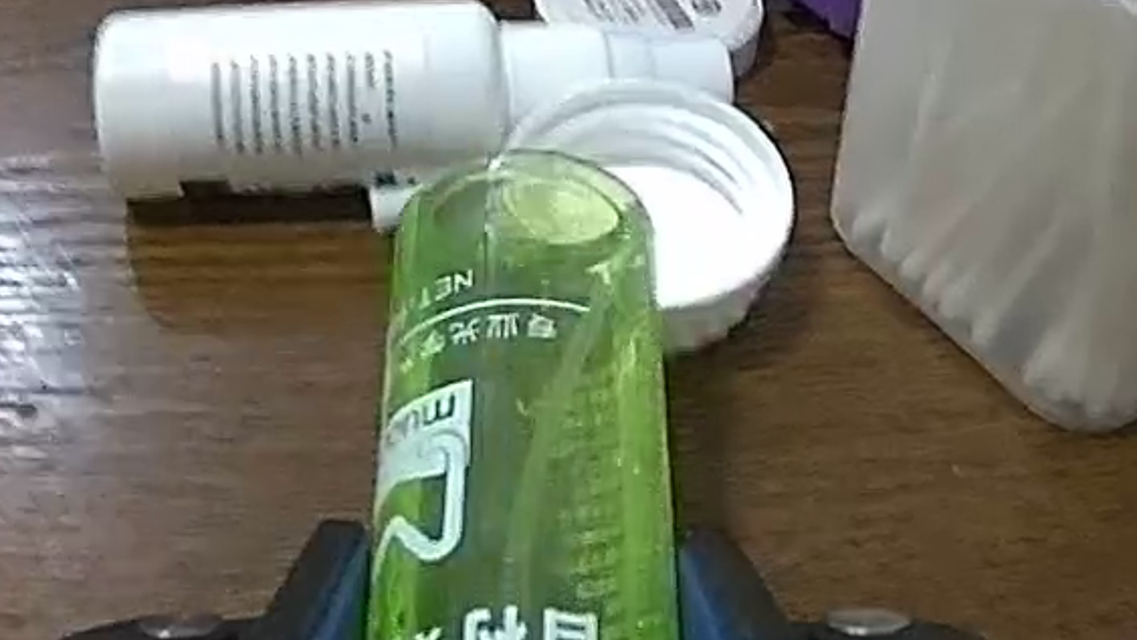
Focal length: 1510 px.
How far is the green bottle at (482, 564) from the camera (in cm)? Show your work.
Physical size ≈ 2.8 cm
Edge pixels: (369, 568), (674, 559)
Size in pixels = √((674 − 369)² + (568 − 559)²) = 305 px
Depth = focal length × physical size ÷ size in pixels = 1510 × 2.8 ÷ 305 = 13.9 cm
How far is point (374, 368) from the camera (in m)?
0.207
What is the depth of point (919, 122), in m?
0.199
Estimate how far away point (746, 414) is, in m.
0.201
